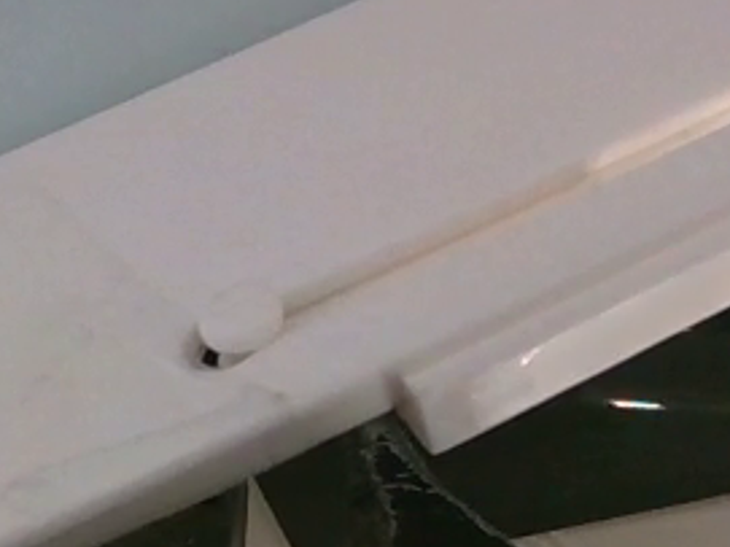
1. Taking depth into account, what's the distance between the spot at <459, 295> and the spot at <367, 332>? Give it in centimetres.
0.7 centimetres
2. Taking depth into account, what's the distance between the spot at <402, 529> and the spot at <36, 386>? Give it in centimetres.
3.2 centimetres
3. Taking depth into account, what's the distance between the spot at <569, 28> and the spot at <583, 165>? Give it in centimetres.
2.3 centimetres
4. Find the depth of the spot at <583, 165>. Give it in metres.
0.095 metres
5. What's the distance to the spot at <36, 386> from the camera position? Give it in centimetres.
9.0 centimetres
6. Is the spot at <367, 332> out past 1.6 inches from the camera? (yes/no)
Yes
